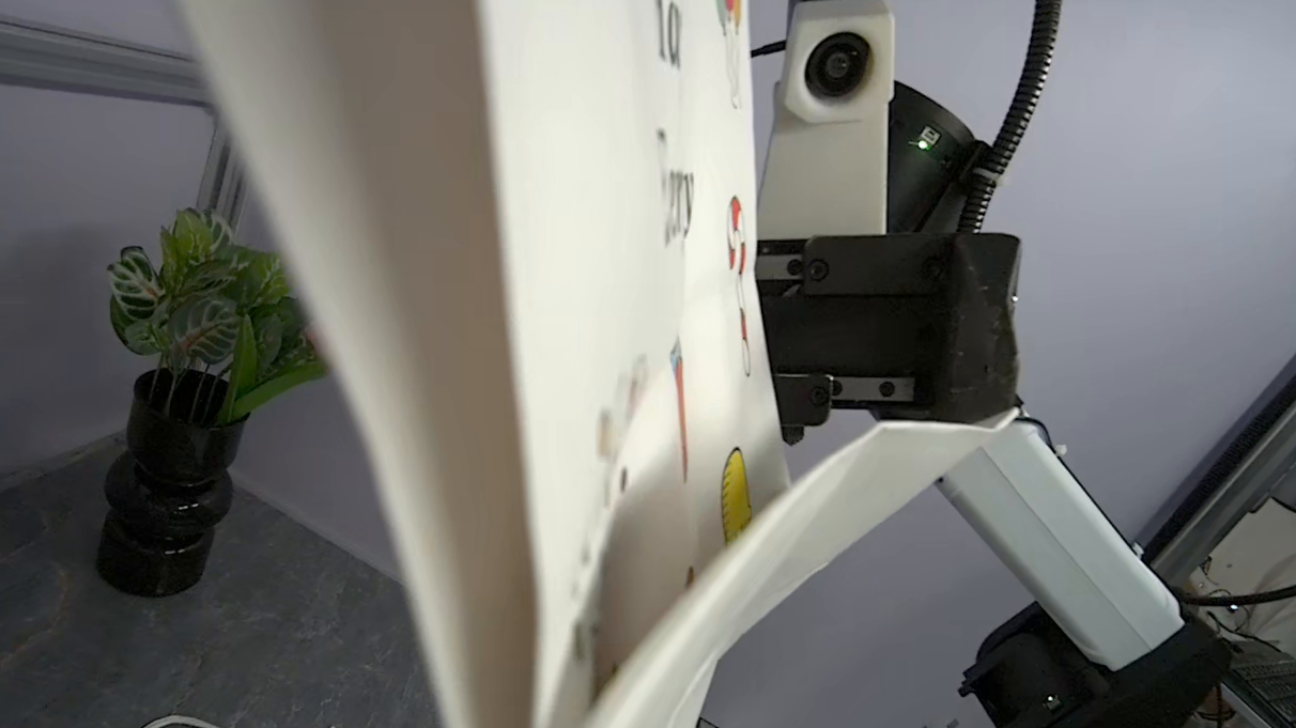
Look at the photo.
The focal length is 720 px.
- Give me the range from the camera to the plant located at <204, 309>. (in m)
= 0.602
- Actual length of the black vase, please. (in m)
= 0.193
- What's the distance to the black vase from the camera position, in m?
= 0.623
- how far between the black vase located at <169, 479> and the plant located at <204, 309>
(in m)
= 0.142
